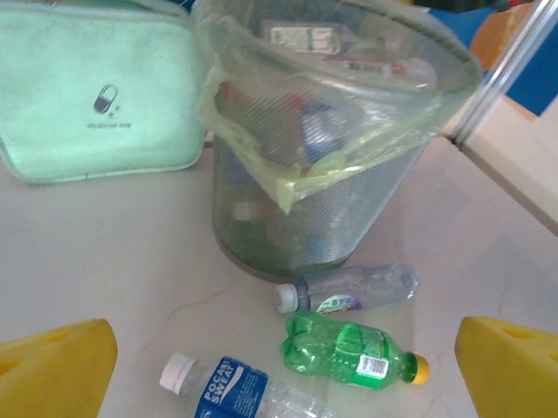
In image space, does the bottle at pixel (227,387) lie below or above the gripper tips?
In the picture, the bottle at pixel (227,387) is below the gripper tips.
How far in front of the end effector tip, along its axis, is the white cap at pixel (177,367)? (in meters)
Around 0.14 meters forward.
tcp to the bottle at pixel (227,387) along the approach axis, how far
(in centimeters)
Estimated 12 centimeters.
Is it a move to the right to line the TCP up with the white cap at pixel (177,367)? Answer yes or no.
No.
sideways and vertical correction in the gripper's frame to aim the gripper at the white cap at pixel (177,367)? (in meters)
It's 0.09 meters left and 0.19 meters down.
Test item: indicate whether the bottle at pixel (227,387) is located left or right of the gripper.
Easy: left.
